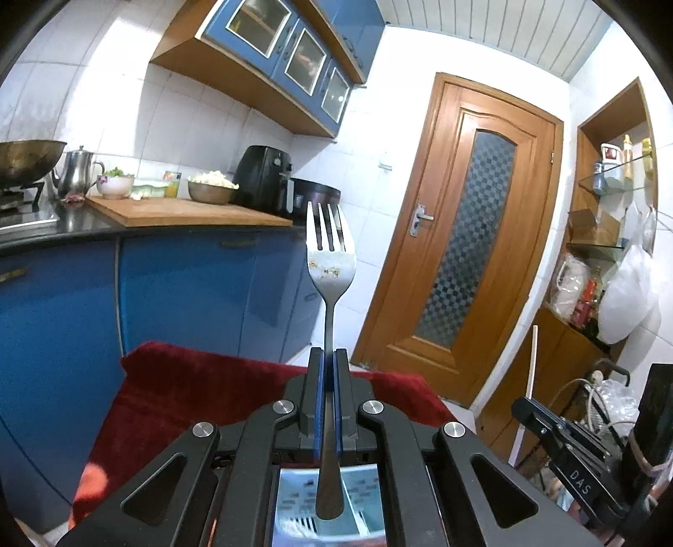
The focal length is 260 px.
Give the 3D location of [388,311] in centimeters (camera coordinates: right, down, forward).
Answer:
(33.6, 13.5, 147.9)

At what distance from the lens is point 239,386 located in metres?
0.370

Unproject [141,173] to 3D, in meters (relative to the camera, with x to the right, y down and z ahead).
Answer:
(-0.705, -0.428, 0.711)

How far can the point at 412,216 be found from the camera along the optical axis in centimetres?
133.2

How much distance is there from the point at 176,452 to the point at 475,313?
4.981 ft

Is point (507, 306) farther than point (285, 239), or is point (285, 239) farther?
point (507, 306)

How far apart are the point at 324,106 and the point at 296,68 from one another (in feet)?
1.118

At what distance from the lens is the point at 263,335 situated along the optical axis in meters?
1.055

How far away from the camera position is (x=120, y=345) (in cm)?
42.1

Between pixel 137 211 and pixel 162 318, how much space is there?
256 mm

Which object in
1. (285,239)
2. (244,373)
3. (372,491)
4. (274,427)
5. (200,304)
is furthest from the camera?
(285,239)

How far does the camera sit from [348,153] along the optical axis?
1384 millimetres

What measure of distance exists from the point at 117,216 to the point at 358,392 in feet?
1.671

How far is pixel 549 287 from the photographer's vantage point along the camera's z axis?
98.4 centimetres

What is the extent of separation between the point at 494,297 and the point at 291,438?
4.903ft

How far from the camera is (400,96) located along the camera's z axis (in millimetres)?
1198

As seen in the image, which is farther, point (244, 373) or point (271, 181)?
point (271, 181)

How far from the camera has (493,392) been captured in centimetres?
124.1

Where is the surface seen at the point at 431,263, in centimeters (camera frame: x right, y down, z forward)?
(55.3, -13.5, 134.8)

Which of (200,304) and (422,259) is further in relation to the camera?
(422,259)

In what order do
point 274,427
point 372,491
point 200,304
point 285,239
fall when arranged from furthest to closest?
point 285,239 → point 200,304 → point 372,491 → point 274,427

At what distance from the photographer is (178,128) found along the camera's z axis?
76.0 cm

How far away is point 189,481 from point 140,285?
0.541m
